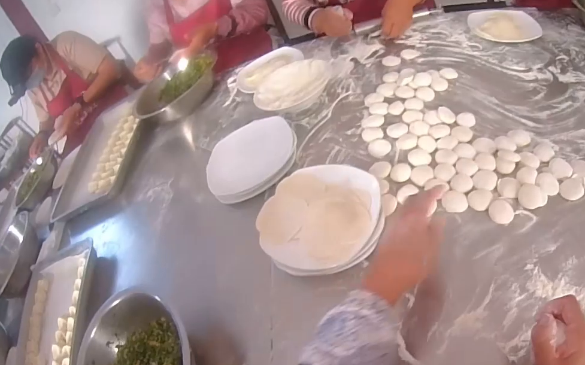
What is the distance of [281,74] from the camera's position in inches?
31.76

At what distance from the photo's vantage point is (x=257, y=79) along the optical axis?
2.836ft

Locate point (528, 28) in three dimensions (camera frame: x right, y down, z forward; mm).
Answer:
(500, -393, 673)

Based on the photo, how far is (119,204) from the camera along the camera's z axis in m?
0.859

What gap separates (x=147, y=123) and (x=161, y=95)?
0.103 m

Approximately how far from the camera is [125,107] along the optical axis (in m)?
1.163

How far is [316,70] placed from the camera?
2.519 ft

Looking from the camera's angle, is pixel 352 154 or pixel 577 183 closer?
pixel 577 183

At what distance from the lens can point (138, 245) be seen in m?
0.734

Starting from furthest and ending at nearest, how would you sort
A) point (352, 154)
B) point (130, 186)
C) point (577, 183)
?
point (130, 186), point (352, 154), point (577, 183)

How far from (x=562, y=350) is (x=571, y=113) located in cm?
47.4

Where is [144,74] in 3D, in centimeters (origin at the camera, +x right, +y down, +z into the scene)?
(-45.2, -33.4, 100.2)

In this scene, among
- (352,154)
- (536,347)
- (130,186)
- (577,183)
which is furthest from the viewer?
(130,186)

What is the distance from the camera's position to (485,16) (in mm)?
760

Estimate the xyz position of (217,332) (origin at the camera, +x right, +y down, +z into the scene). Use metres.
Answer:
(-0.127, 0.225, 0.535)

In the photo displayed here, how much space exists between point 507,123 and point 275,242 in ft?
1.414

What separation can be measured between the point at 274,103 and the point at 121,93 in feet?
3.389

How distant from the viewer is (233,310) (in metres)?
0.543

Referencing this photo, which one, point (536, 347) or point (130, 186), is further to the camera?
point (130, 186)

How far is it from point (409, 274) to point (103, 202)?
838 mm

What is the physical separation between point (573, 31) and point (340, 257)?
781 mm

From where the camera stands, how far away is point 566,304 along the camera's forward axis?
0.251 metres
